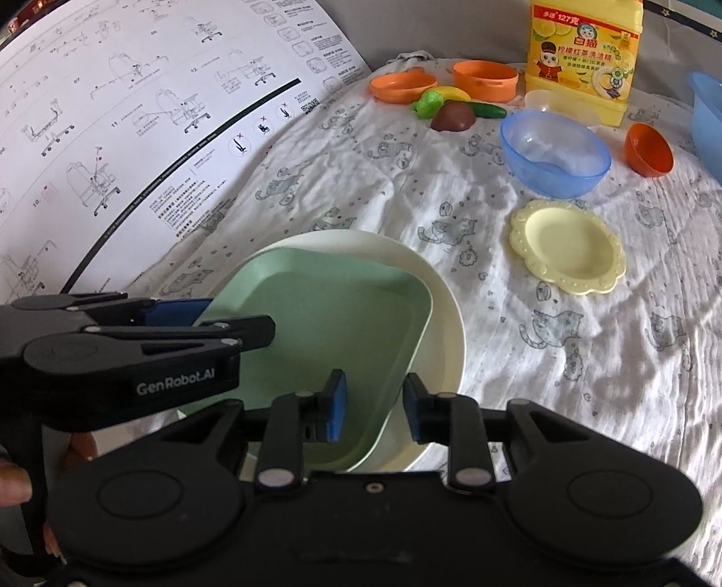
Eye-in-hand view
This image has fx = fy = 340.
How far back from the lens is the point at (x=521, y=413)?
Approximately 3.2 in.

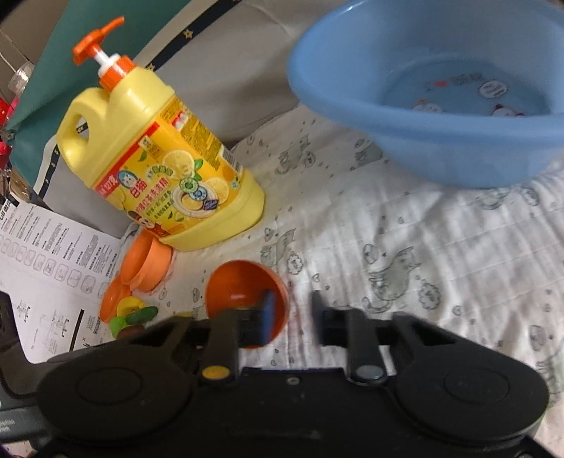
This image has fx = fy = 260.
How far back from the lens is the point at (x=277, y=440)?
Approximately 1.4 in.

